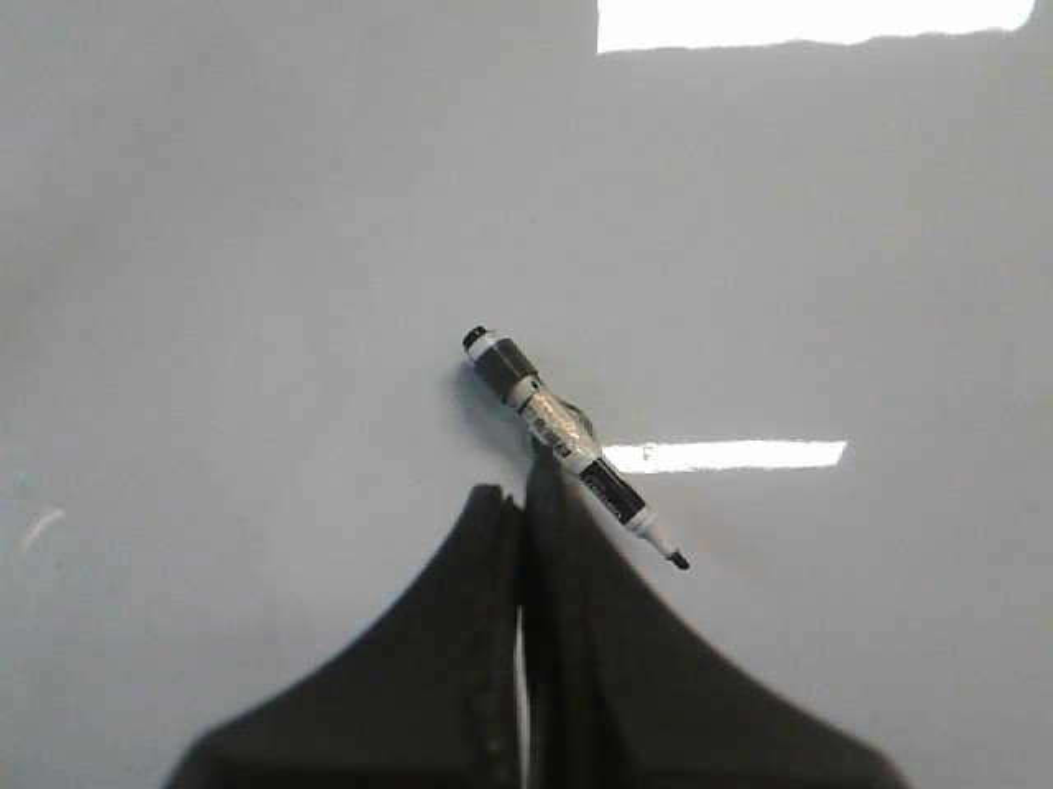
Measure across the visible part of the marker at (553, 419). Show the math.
Physical size ≈ 12.4 cm
Edge pixels: (469, 333), (668, 538)
Size in the image = √((668 - 469)² + (538 - 333)²) = 286 px
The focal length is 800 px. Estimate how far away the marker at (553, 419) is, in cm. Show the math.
Distance = focal length × physical size / size in the image = 800 × 12.4 / 286 = 34.7 cm
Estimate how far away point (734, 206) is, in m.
0.396
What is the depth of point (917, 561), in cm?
36.1
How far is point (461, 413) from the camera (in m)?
0.375
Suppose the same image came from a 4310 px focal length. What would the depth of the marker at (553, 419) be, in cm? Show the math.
Distance = focal length × physical size / size in the image = 4310 × 12.4 / 286 = 186.9 cm
